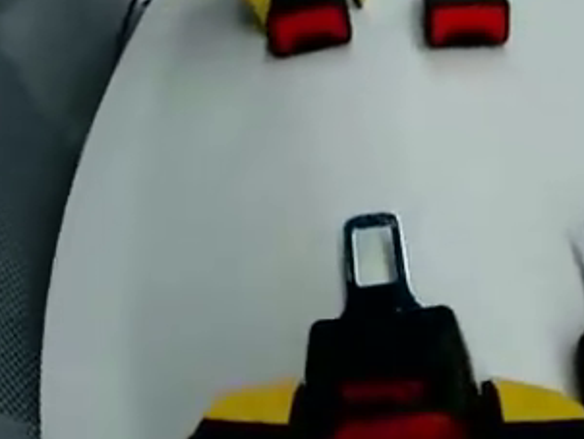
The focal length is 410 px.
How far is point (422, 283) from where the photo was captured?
142 millimetres

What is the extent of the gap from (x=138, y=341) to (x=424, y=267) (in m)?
0.12

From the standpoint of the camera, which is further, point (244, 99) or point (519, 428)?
point (244, 99)

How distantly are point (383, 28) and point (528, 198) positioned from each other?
0.15m

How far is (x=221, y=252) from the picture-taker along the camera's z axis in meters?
0.18

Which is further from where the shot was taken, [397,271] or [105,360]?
[105,360]

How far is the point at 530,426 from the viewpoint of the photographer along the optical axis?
0.231 ft

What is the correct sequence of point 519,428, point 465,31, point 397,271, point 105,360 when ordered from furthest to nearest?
point 465,31 > point 105,360 > point 397,271 > point 519,428

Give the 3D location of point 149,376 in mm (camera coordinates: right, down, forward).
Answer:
(-61, 64, 154)

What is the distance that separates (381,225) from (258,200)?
0.194 feet

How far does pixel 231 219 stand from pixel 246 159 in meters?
0.04

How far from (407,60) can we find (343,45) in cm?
4.4

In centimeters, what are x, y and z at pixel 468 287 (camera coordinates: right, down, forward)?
(6.3, 2.5, 13.6)

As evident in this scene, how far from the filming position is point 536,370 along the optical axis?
112mm

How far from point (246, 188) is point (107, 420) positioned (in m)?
0.12

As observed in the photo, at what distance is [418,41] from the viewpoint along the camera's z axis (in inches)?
8.66

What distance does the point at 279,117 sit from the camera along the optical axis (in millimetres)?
212

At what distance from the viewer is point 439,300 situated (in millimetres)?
137

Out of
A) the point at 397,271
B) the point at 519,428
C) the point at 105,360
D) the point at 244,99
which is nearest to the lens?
the point at 519,428

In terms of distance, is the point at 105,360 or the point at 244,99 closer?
the point at 105,360

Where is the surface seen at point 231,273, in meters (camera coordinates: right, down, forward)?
(-0.026, 0.022, 0.168)

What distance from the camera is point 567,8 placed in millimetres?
208

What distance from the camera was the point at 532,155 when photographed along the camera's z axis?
156 mm
